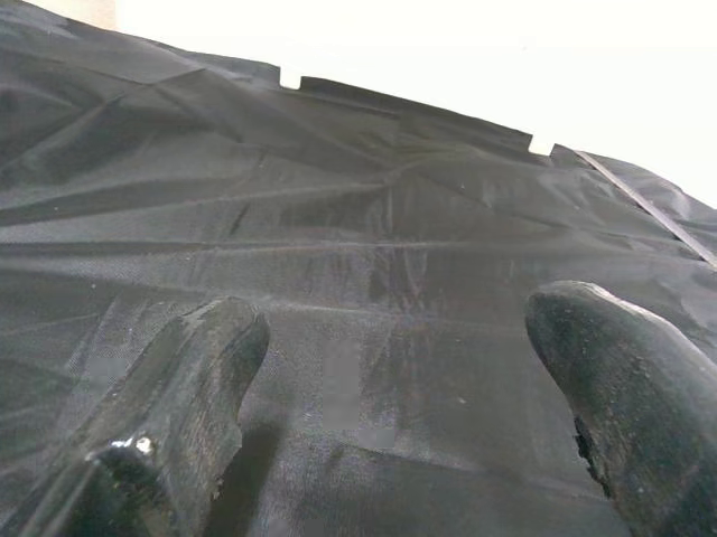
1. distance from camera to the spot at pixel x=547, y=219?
0.320 meters
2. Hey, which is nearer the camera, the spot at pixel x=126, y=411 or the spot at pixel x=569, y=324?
the spot at pixel x=126, y=411
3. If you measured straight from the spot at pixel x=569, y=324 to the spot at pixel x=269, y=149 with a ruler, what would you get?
0.267 meters
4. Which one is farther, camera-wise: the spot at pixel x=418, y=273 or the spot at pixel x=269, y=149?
the spot at pixel x=269, y=149
